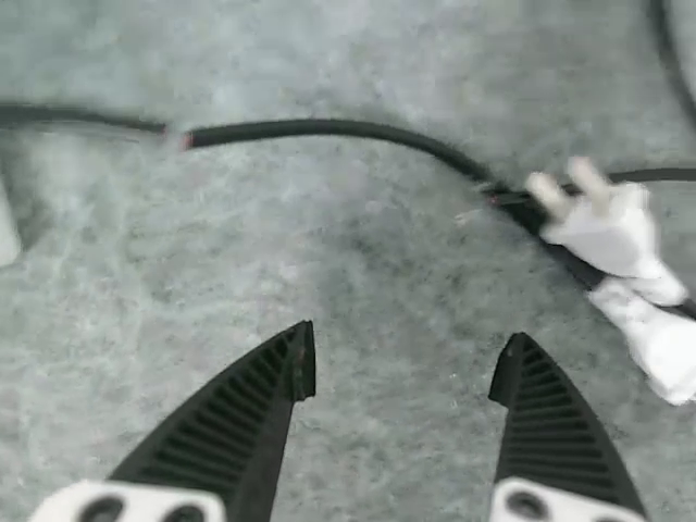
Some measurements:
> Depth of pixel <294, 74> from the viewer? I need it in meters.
Roughly 0.135 m.
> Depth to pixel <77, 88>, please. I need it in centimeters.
It's about 13.3 cm away.
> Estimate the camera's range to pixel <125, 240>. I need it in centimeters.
13.8 cm, roughly.
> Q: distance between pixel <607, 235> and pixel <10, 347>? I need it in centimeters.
Estimated: 16.6 cm.
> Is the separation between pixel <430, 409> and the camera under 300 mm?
Yes
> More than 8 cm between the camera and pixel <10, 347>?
Yes
